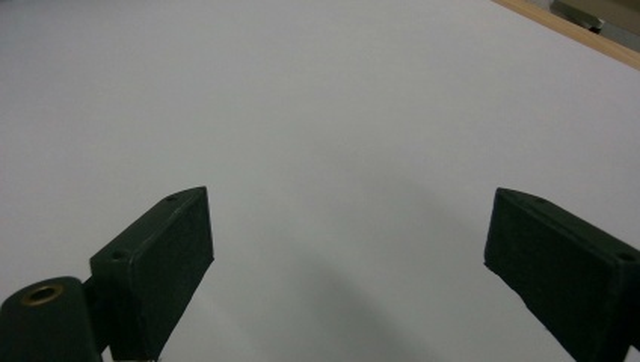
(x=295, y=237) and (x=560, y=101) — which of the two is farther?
(x=560, y=101)

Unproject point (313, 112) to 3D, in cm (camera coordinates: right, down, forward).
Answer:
(-0.3, -4.4, 20.8)

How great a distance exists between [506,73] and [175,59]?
256mm

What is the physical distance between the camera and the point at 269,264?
146 millimetres

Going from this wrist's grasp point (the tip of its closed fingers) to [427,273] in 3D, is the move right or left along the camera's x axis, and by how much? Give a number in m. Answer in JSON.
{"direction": "right", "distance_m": 0.043}

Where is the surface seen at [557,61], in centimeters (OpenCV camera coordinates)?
(21.6, -10.9, 29.3)

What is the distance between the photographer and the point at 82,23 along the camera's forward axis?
226mm

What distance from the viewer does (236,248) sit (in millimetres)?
149

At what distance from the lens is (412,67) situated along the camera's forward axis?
0.832 ft

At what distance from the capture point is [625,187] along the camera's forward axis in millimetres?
210

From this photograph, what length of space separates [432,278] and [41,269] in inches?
6.60

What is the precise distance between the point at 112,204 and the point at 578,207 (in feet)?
0.84

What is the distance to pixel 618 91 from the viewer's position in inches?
10.99

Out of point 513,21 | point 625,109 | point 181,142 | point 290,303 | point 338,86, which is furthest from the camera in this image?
point 513,21

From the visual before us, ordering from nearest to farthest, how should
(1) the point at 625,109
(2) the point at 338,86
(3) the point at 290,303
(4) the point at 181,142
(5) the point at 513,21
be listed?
(3) the point at 290,303 < (4) the point at 181,142 < (2) the point at 338,86 < (1) the point at 625,109 < (5) the point at 513,21

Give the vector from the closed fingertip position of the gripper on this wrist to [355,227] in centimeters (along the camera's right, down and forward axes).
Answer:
(0.9, 1.4, 5.1)

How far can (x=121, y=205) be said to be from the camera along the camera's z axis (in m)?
0.15

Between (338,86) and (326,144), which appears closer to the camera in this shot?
(326,144)

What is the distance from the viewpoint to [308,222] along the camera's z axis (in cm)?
16.1

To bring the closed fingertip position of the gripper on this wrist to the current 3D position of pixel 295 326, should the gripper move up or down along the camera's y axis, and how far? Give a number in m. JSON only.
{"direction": "down", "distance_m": 0.051}

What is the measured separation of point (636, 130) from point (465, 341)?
23.7cm

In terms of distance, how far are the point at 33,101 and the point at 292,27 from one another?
0.18 meters

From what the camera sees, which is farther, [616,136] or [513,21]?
[513,21]

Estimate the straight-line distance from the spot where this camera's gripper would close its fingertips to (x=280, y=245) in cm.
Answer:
5.3

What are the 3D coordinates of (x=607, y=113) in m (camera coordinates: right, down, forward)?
(0.228, -0.054, 0.257)

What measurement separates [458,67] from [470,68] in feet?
0.04

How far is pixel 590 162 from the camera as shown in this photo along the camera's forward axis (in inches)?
8.67
